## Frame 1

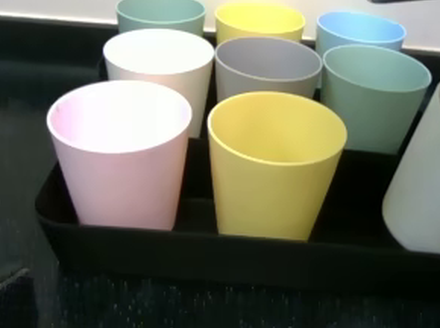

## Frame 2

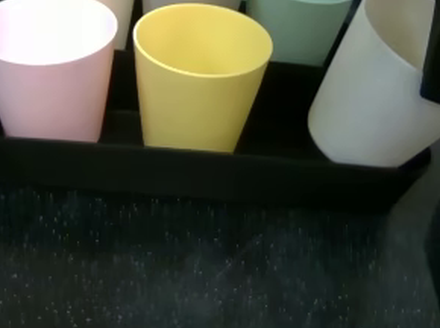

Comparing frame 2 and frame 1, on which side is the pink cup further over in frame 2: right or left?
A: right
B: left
B

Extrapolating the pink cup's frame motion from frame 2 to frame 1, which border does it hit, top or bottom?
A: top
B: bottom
B

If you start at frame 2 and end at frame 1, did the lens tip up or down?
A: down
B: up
B

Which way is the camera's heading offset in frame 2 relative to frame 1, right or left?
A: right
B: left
A

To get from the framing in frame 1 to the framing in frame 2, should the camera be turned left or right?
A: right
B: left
A

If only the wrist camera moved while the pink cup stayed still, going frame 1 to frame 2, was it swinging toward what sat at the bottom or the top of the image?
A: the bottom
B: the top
A

